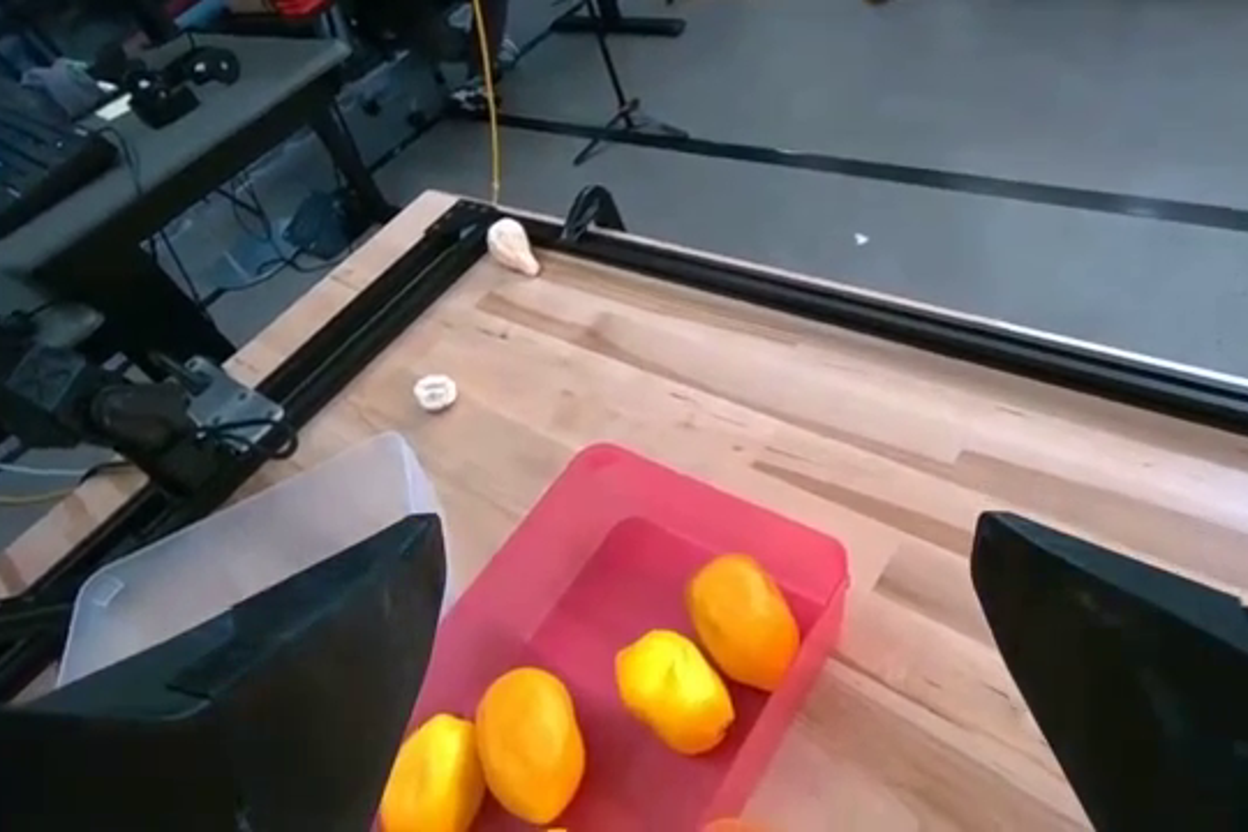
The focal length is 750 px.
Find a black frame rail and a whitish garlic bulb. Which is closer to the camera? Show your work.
Black frame rail: at (1, 662), depth ≈ 57.6 cm
Whitish garlic bulb: at (509, 246), depth ≈ 73.1 cm
Comparison: 57.6 < 73.1
Closer: black frame rail
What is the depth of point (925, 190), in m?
2.12
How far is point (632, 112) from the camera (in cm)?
294.2
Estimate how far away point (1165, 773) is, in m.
0.07
